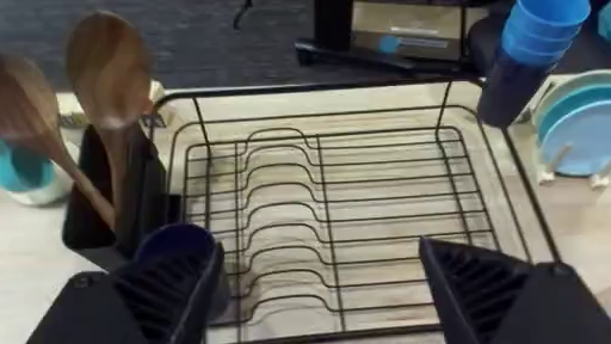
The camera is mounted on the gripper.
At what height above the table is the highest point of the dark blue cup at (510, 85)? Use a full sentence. Measured up from the table, the highest point of the dark blue cup at (510, 85) is at 10.9 cm.
